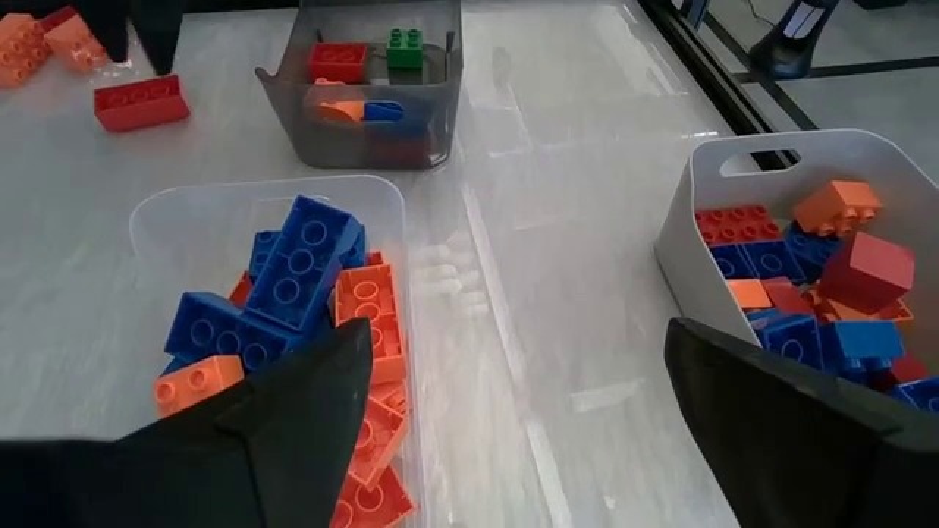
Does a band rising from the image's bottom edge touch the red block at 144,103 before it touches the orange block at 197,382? no
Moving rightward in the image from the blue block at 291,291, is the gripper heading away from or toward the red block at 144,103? away from
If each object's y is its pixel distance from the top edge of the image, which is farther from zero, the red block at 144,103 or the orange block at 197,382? the orange block
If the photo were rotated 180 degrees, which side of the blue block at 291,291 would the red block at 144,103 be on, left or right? right
